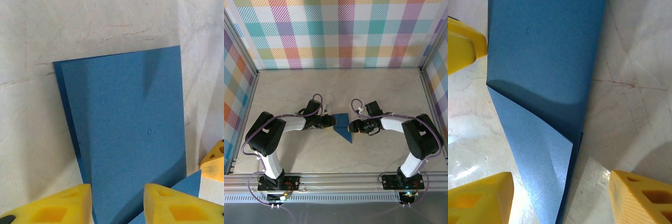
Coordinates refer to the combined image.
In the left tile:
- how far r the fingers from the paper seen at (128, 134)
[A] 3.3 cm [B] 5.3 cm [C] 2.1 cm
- [A] 3.3 cm
